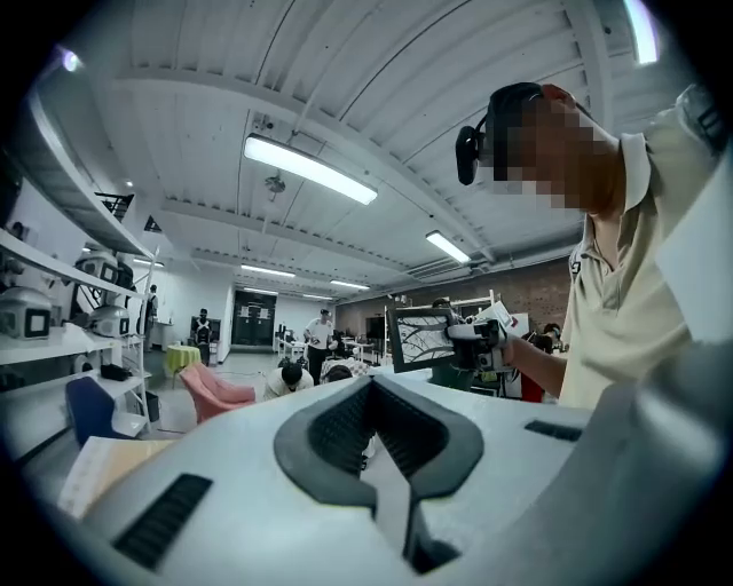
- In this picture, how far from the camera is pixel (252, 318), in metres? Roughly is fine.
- 4.8 m
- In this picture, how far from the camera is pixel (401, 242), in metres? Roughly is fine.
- 3.1 m
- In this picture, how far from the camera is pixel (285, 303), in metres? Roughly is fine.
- 4.9 m
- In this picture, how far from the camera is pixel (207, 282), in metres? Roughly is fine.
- 3.9 m
